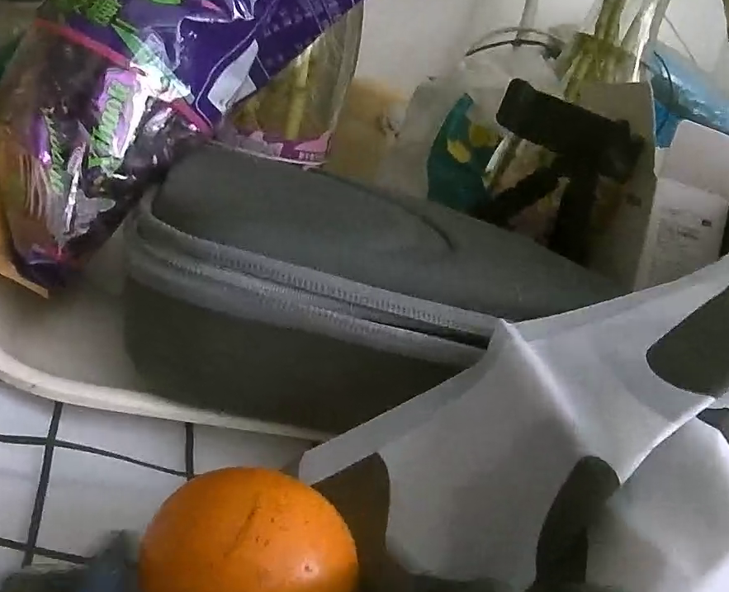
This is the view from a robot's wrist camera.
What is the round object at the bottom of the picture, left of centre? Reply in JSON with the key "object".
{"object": "orange"}
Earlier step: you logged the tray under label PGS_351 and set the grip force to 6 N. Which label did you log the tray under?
PGS_351
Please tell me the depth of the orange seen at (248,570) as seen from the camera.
Approximately 10.5 cm
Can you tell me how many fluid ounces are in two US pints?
Two US pints equal 32 US fluid ounces.
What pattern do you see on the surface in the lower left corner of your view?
Dark grid lines on white.
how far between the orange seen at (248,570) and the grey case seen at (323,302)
Approximately 8.6 cm
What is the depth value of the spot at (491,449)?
Approximately 15.8 cm
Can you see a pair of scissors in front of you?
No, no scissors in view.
